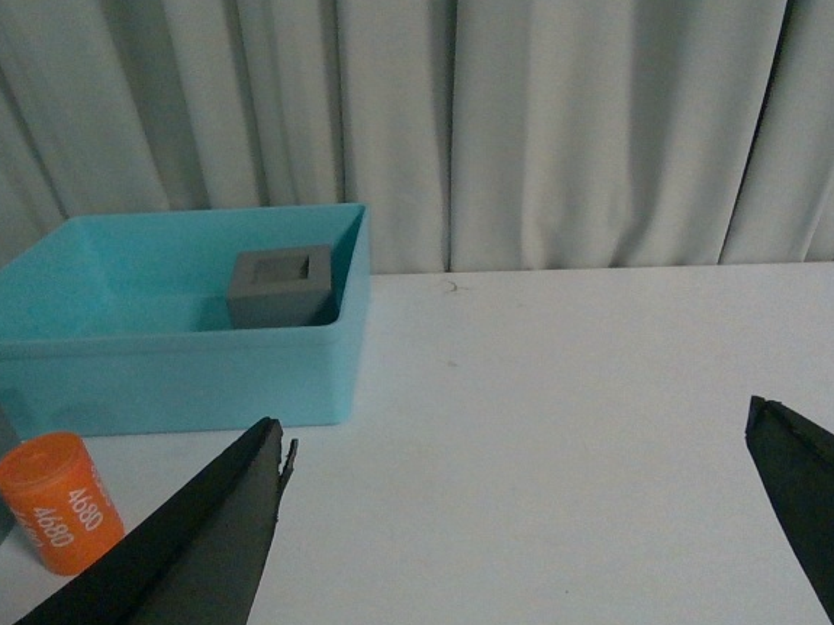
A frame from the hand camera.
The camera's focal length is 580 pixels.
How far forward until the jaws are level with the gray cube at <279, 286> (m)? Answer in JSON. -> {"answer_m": 0.361}
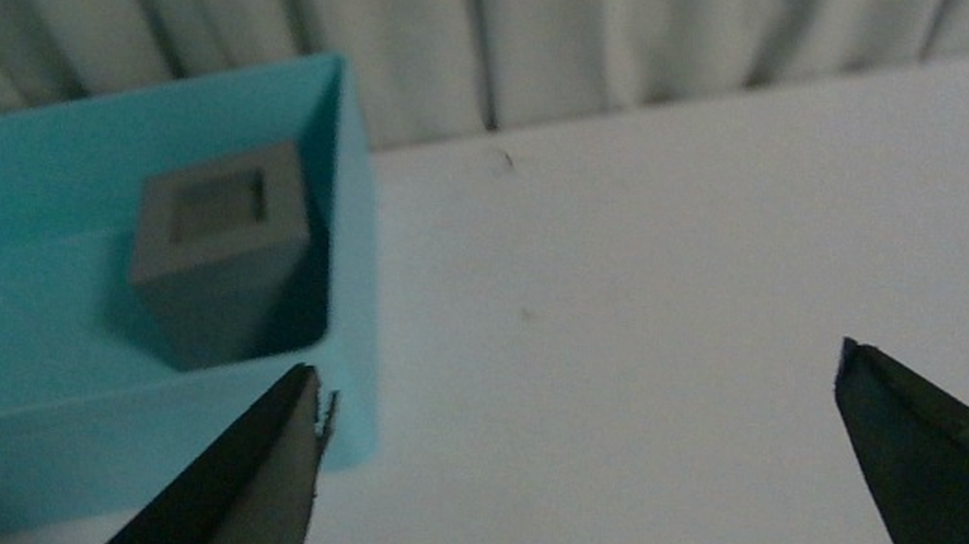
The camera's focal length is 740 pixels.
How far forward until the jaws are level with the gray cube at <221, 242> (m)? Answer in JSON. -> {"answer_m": 0.239}
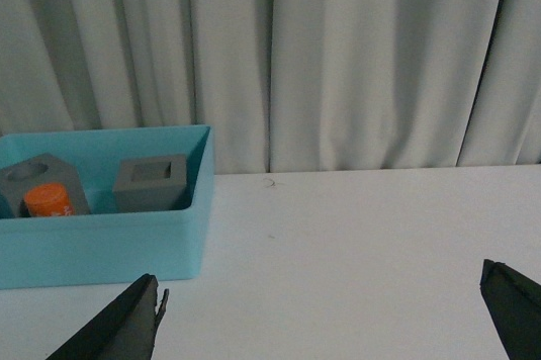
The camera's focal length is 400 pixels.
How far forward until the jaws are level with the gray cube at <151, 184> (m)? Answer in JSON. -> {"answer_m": 0.356}
